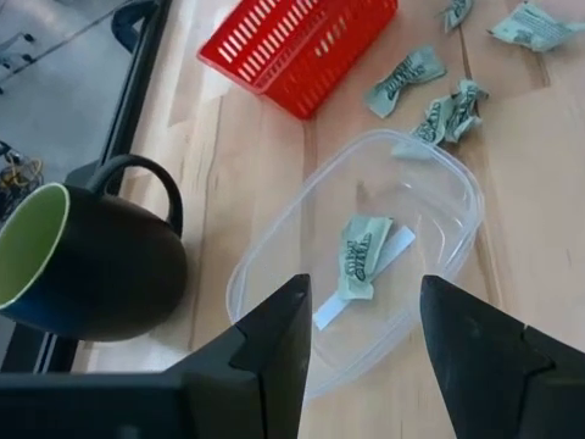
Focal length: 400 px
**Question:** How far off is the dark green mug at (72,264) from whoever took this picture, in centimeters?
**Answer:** about 24.4 cm

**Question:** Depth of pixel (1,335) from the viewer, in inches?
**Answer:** about 82.8 in

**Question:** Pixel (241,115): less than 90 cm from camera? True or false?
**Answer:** true

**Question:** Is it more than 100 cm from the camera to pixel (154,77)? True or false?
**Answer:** false

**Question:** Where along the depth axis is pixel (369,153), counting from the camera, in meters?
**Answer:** about 0.278 m

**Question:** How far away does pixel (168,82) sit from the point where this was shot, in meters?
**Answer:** about 0.474 m

